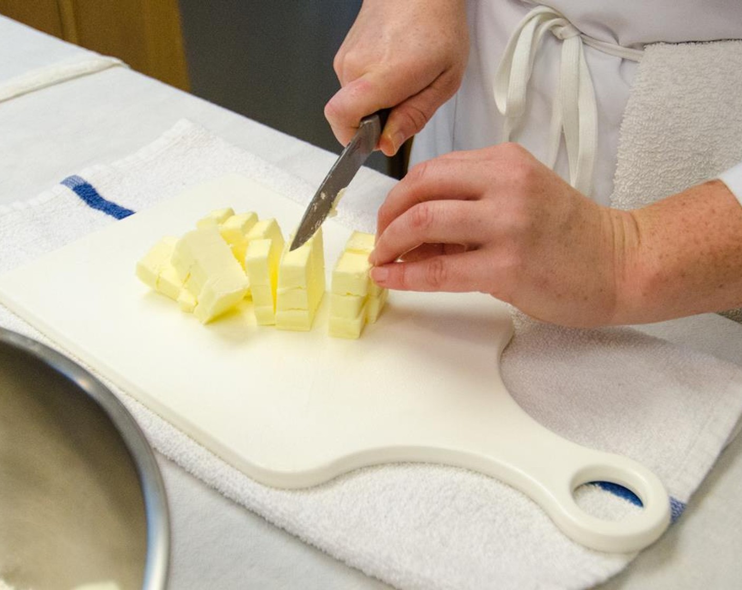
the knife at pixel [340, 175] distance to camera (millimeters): 597
